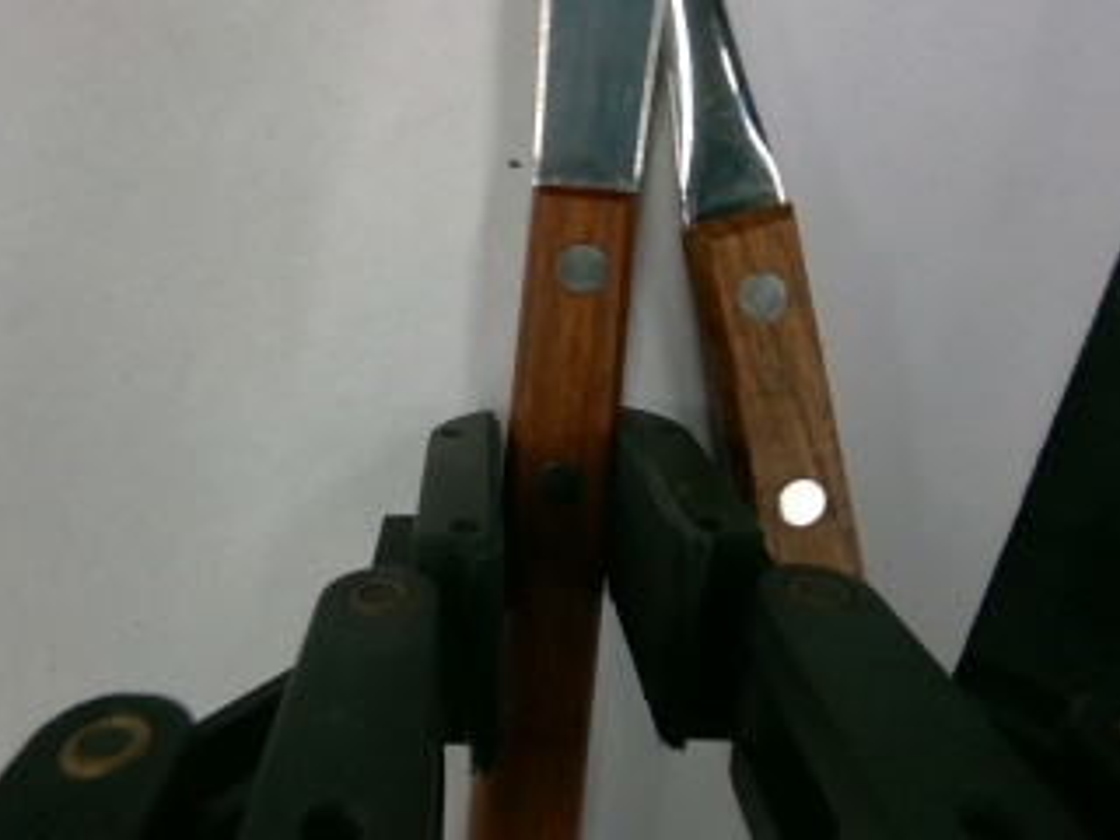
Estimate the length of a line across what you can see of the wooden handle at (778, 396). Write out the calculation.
Actual span: about 1.5 cm
Edge pixels: (715, 409), (829, 387)
Span in the image = sqrt((829 - 715)^2 + (409 - 387)^2) = 116 px
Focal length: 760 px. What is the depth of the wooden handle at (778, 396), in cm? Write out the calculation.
Depth = focal length * actual span / span in the image = 760 * 1.5 / 116 = 9.8 cm
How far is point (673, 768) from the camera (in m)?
0.116
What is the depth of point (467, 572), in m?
0.070
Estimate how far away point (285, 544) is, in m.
0.113
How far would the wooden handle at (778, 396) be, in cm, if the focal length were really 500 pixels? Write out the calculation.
Depth = focal length * actual span / span in the image = 500 * 1.5 / 116 = 6.5 cm
